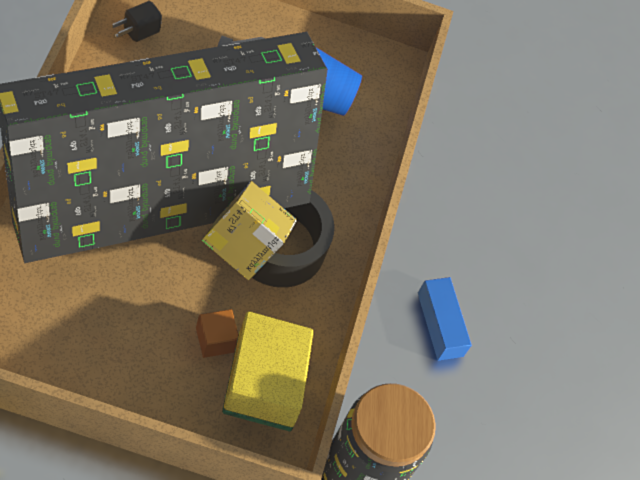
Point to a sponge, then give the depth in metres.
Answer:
(268,372), 1.197 metres

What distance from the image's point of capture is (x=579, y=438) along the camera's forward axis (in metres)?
1.327

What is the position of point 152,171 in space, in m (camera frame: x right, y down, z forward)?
(-0.159, -0.065, 1.209)

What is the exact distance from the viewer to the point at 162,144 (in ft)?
3.894

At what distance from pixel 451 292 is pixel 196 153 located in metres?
0.320

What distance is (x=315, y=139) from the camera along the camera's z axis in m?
1.260

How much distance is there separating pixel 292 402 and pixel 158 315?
0.199m

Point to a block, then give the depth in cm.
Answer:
(444, 318), 133.0 cm

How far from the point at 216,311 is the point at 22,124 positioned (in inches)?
12.24

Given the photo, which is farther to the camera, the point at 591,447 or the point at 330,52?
the point at 330,52

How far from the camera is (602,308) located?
4.625 feet

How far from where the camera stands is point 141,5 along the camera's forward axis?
1443 millimetres

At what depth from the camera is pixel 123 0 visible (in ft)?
4.872

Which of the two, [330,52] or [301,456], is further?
[330,52]

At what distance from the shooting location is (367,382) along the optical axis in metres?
1.311

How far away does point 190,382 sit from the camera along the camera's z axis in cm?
127.1

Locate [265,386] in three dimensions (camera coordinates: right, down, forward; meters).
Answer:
(-0.051, 0.136, 1.183)

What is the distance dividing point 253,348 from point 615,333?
429mm

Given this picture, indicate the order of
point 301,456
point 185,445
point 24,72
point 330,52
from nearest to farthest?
1. point 185,445
2. point 301,456
3. point 24,72
4. point 330,52
